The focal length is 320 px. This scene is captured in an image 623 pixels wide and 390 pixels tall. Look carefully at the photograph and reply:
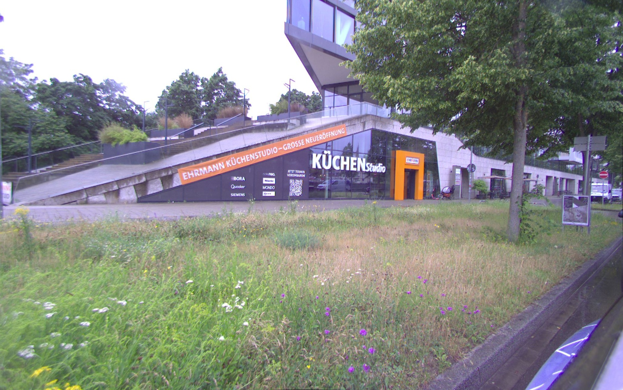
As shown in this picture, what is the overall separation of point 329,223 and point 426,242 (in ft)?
9.47

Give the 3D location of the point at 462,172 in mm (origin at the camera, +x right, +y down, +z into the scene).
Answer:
(17901, -2043, 37150)

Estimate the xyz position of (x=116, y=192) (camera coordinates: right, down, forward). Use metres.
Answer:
(-8.61, 0.07, 14.49)

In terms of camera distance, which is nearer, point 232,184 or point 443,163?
point 232,184

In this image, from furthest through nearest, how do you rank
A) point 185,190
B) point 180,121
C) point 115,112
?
point 115,112
point 180,121
point 185,190

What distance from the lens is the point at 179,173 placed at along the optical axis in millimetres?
16155

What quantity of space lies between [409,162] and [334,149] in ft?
28.0

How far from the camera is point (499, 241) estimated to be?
24.7 feet

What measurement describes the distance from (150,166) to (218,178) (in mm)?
3407

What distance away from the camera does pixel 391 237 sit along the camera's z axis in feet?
24.4

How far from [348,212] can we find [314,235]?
524cm

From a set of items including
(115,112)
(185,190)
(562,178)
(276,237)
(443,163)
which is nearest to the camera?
(276,237)

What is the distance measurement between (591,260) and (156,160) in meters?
18.5

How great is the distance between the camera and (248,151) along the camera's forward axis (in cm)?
1842

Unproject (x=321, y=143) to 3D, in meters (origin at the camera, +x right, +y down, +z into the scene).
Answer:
(0.96, -3.12, 21.63)

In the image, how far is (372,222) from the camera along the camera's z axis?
9857 mm

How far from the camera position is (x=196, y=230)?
6632 mm

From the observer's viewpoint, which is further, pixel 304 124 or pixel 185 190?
pixel 304 124

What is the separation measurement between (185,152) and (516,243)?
17.3 m

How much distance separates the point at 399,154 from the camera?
26645 mm

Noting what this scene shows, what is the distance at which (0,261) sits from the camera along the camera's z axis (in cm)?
430

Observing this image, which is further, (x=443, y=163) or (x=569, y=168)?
(x=569, y=168)

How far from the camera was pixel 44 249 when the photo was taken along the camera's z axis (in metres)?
5.07
